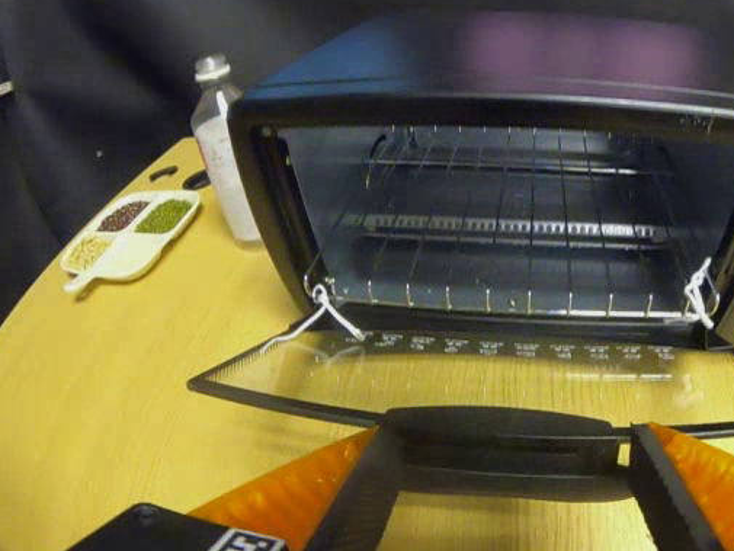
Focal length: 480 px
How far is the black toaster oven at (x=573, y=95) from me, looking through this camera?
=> Depth: 15.9 cm.
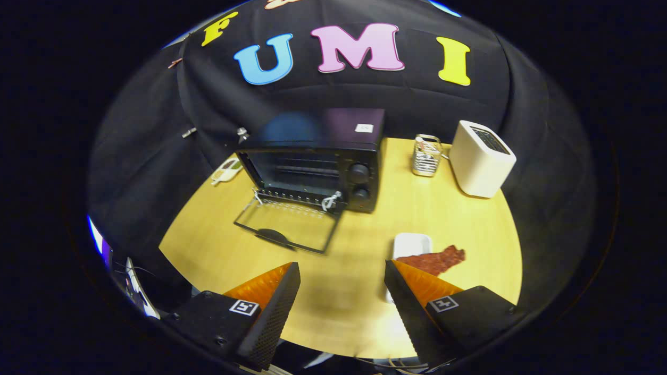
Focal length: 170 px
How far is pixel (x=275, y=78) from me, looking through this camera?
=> Depth: 62.9 cm.
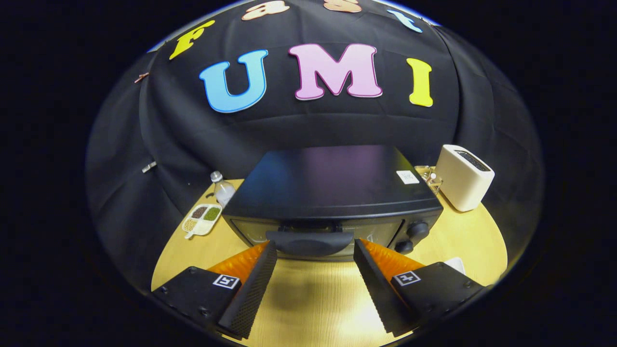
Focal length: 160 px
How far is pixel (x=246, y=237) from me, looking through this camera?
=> Depth: 22.1 cm.
